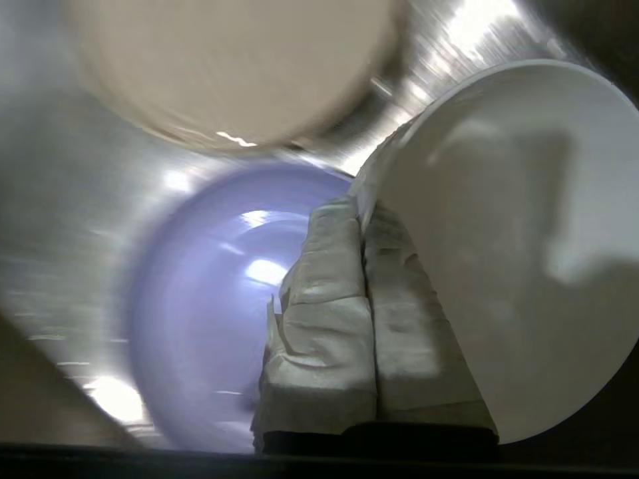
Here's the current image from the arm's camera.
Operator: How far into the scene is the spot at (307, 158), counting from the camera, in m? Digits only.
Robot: 0.268
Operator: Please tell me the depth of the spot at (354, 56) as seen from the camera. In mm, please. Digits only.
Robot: 257
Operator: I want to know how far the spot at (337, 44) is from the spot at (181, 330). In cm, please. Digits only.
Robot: 20.5
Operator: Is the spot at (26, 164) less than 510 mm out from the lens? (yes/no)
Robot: yes
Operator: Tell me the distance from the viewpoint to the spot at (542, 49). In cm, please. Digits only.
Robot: 26.3
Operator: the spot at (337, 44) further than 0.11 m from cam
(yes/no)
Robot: yes
